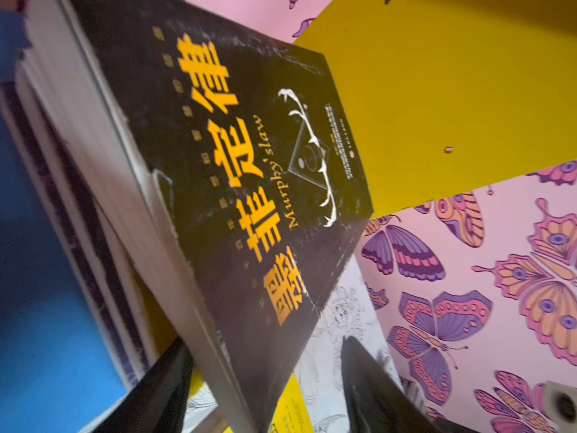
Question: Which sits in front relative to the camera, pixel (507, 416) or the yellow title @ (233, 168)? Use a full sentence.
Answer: Comparing pixel (507, 416) and the yellow title @ (233, 168), the smaller distance from the camera belongs to the yellow title @ (233, 168).

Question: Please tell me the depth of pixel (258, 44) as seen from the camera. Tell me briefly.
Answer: The depth of pixel (258, 44) is 13.4cm.

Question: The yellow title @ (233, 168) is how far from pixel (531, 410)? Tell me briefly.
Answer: The distance from pixel (531, 410) to the yellow title @ (233, 168) is 75.1cm.

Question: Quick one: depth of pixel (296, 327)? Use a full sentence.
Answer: From the look of it, pixel (296, 327) is 10.7cm from the camera.

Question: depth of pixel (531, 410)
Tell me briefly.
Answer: The range from the camera to pixel (531, 410) is 52.9cm.

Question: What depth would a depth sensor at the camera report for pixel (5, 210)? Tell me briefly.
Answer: The scene depth at pixel (5, 210) is 9.8cm.

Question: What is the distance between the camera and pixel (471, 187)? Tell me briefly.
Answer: The scene depth at pixel (471, 187) is 21.5cm.

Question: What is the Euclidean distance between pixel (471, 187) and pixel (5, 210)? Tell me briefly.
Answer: Straight-line distance, pixel (471, 187) to pixel (5, 210): 30.2cm.

